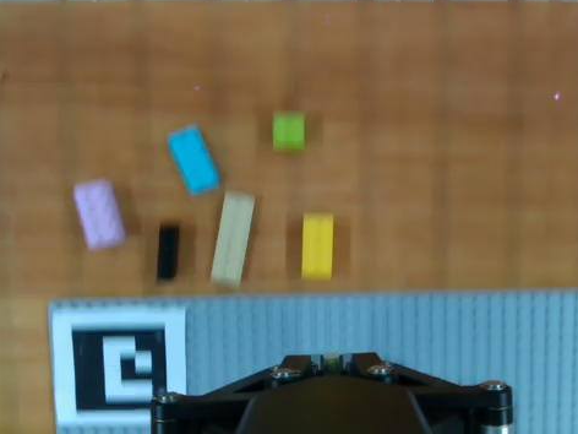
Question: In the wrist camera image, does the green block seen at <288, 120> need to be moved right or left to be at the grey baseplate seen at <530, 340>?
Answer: Right.

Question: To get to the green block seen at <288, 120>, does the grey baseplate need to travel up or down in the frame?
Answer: Up.

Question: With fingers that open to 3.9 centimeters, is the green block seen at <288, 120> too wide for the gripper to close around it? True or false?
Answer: False.

